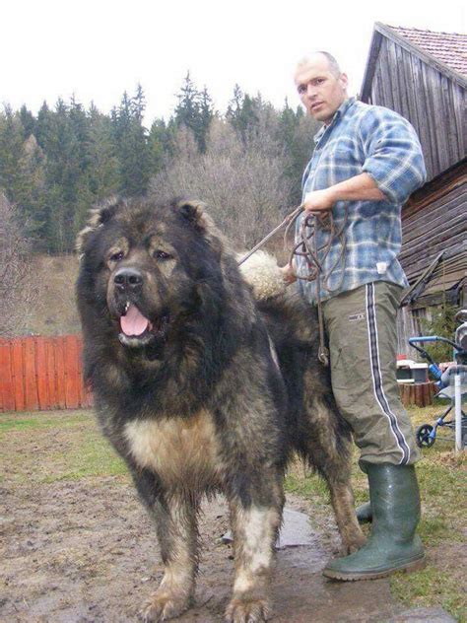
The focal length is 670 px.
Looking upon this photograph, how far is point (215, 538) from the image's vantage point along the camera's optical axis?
4355mm

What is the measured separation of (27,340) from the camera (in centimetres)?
1928

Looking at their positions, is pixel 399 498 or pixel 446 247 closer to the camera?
pixel 399 498

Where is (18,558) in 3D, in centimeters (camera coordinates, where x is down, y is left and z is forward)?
(151, 132, 411)

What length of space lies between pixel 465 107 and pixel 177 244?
11459 mm

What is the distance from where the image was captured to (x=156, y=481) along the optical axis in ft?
10.4

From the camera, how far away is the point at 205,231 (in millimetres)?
3238

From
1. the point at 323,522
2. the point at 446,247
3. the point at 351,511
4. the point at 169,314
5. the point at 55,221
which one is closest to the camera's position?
the point at 169,314

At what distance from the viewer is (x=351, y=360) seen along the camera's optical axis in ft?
11.4

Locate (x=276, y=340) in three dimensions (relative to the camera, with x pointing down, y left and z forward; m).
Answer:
(0.15, -0.23, 3.55)

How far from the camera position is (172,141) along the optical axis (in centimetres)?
5041

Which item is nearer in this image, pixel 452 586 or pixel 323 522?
pixel 452 586

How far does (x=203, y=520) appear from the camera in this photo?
4.80m

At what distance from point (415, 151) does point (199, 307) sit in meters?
1.35

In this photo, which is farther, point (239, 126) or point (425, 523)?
point (239, 126)

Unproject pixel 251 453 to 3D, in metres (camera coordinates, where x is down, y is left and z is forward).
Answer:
(0.63, -0.08, 2.98)

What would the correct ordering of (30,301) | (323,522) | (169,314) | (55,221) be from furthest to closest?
(55,221) > (30,301) > (323,522) > (169,314)

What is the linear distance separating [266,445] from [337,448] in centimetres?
86

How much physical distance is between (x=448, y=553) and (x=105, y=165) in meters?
47.2

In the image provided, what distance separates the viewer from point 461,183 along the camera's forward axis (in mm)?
13352

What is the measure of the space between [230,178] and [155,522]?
116 ft

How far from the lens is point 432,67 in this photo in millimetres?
13688

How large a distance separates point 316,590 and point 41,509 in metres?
3.03
